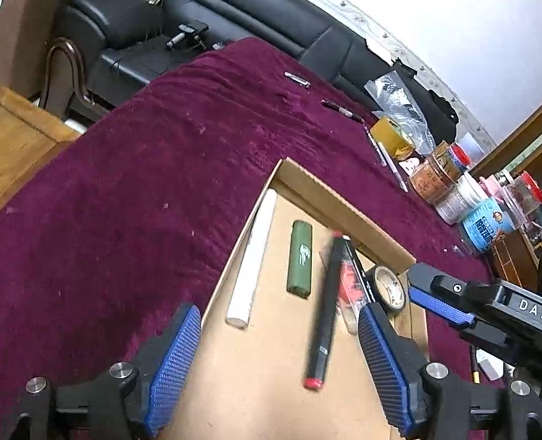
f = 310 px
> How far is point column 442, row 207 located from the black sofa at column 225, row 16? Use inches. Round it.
49 inches
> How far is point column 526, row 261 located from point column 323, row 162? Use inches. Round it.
48 inches
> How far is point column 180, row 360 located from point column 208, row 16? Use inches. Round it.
59 inches
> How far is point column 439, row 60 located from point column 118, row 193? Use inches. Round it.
74 inches
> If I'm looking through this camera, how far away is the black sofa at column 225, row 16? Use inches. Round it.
48 inches
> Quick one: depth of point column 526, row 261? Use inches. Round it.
40 inches
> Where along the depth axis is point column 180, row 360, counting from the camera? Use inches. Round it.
4 inches
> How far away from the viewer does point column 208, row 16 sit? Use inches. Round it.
46 inches
